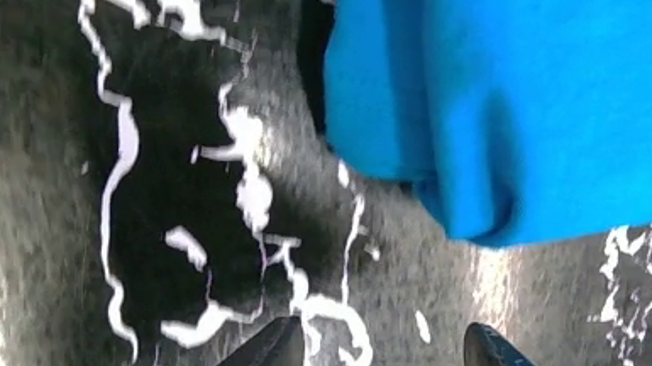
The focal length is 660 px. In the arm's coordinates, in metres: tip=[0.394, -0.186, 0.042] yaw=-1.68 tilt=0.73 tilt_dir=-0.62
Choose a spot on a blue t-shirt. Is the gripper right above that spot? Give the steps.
Blue t-shirt: at (644, 16)
Spot straight below the gripper: (338, 304)
Offset right in the image ~ 0.056 m
Offset up in the image ~ 0.073 m
Image right, in the arm's axes = (cos(yaw), sin(yaw)) = (cos(-1.68), sin(-1.68)) = (-0.109, -0.994)
Image up, in the arm's axes = (-sin(yaw), cos(yaw)) = (0.994, -0.109)
Move = offset right * image right + offset up * image up = 0.056 * (-0.109, -0.994) + 0.073 * (0.994, -0.109) = (0.066, -0.064) m
Goal = tip + move = (0.394, -0.186) + (0.066, -0.064) = (0.460, -0.250) m
Length of the move = sqrt(0.066**2 + (-0.064)**2) = 0.092 m
Lined up (within 0.02 m)? 0.092 >= 0.02, so no
